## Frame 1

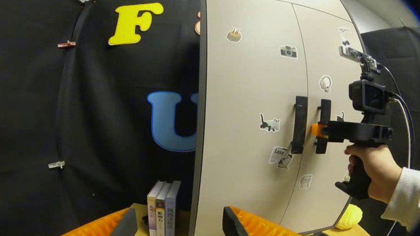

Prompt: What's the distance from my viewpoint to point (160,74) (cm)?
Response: The estimated depth of point (160,74) from the camera is 78.6 centimeters.

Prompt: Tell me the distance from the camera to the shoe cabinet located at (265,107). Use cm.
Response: From the viewpoint of this photo, the shoe cabinet located at (265,107) is 40.9 centimeters away.

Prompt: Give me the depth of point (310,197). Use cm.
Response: The camera is separated from point (310,197) by 41.9 centimeters.

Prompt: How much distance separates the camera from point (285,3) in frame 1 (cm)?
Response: The camera is separated from point (285,3) in frame 1 by 39.9 centimeters.

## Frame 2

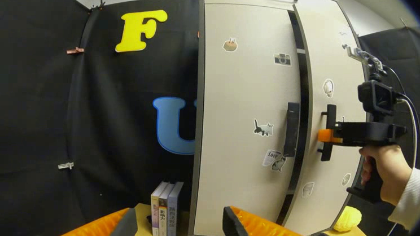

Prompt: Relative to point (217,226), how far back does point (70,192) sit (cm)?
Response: The depth gap between point (217,226) and the farther point (70,192) is 25.4 centimeters.

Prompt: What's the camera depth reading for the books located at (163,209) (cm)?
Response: The picture puts the books located at (163,209) at a depth of 56.0 centimeters.

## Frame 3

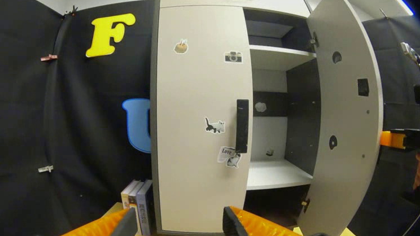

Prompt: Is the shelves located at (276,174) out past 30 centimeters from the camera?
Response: yep

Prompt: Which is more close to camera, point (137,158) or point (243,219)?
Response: Of point (243,219) and point (137,158), the one nearer the lens is point (243,219).

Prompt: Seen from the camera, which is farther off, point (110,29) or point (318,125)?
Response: Of point (110,29) and point (318,125), the more remote from the camera is point (110,29).

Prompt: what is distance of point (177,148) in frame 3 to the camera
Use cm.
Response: The distance between the lens and point (177,148) in frame 3 is 46.3 centimeters.

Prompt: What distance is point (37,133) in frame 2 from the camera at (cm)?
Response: Seen from the camera, point (37,133) in frame 2 lies at a depth of 53.6 centimeters.

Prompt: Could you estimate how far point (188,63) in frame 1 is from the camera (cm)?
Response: From where the picture was taken, point (188,63) in frame 1 is about 79.5 centimeters away.

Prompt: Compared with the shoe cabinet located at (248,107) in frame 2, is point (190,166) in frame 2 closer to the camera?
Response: nope

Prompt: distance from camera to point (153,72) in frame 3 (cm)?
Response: From where the picture was taken, point (153,72) in frame 3 is about 45.2 centimeters away.

